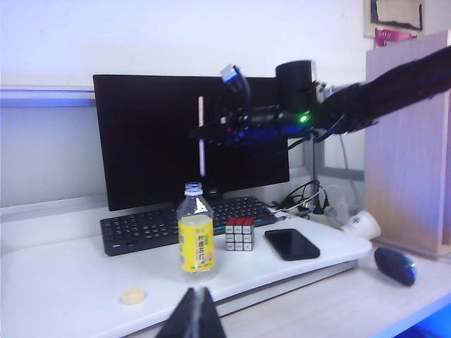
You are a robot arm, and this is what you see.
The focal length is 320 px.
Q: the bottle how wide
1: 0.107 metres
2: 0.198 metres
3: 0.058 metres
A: 3
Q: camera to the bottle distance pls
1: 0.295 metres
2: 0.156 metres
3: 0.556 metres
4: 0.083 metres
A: 3
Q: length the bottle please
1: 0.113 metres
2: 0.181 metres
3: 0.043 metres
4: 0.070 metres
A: 2
